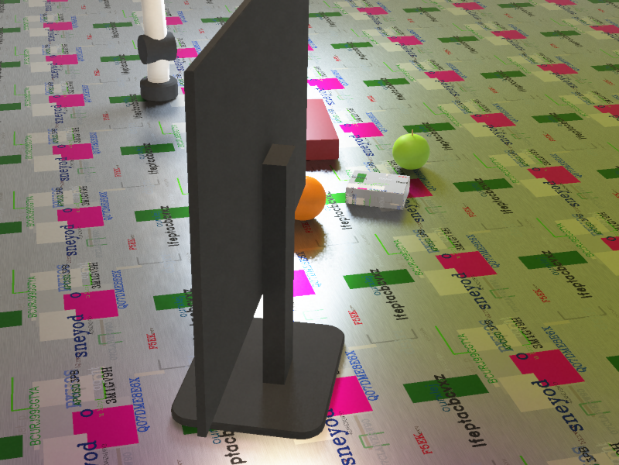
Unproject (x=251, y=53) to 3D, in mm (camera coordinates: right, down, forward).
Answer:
(-54, -166, 966)

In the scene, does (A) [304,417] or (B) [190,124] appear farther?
(A) [304,417]

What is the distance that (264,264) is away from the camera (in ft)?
3.651

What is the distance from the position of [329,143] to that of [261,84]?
74.4 centimetres

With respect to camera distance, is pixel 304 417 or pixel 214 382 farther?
pixel 304 417

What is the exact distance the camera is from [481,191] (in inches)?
66.13

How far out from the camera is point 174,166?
5.724 ft

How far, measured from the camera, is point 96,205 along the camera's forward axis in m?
1.605

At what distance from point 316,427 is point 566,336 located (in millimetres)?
374

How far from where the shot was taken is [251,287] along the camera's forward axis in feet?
3.502

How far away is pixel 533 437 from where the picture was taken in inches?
44.11

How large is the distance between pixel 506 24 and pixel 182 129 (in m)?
1.016

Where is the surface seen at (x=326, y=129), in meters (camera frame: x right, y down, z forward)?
(0.030, -0.178, 1.804)

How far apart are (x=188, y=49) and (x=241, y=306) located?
54.67 inches

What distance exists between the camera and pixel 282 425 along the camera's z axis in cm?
111.4

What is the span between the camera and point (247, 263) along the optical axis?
1.035 m

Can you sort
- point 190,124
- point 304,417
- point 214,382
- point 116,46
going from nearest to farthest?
point 190,124, point 214,382, point 304,417, point 116,46
